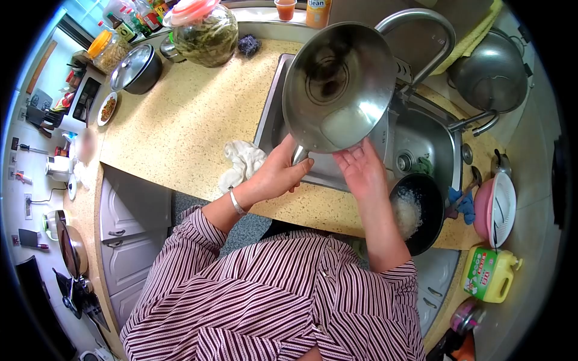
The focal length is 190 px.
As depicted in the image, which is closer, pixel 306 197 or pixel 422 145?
pixel 306 197

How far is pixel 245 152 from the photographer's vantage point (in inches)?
18.29

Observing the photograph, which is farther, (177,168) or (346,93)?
(177,168)

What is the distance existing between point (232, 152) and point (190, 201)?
103.8 centimetres

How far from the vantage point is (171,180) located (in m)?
0.495

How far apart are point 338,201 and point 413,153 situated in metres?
0.476

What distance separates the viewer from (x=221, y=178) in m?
0.475

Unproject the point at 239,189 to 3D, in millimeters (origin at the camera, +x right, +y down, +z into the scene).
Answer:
(-78, 14, 320)

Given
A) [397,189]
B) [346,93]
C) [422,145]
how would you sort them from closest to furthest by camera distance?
[346,93] < [397,189] < [422,145]

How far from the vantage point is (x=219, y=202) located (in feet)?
1.057

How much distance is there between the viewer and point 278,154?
305 millimetres

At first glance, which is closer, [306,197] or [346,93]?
[346,93]

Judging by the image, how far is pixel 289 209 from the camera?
0.476 meters

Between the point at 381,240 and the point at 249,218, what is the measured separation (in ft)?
3.453

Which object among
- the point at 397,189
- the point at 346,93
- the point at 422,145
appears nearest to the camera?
the point at 346,93

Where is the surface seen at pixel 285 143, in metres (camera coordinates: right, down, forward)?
(0.003, -0.064, 0.309)

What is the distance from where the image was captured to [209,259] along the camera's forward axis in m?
0.307

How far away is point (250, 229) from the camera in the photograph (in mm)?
1248

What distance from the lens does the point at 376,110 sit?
33.6 centimetres

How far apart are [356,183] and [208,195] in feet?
1.256

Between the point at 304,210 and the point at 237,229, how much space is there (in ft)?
2.914

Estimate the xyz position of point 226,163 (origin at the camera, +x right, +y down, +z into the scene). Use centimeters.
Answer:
(-15.7, -5.1, 49.1)

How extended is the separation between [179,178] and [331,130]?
0.440 meters
